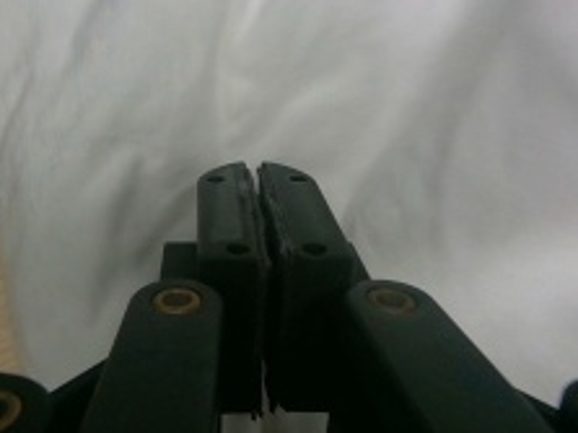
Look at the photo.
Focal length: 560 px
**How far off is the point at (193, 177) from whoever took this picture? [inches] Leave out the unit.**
4.9

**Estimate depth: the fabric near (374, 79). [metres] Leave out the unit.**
0.139

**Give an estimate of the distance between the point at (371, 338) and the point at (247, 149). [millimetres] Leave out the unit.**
66

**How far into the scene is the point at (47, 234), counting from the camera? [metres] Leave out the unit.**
0.115

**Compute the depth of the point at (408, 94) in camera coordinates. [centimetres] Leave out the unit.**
13.7

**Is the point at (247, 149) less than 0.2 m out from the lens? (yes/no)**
yes

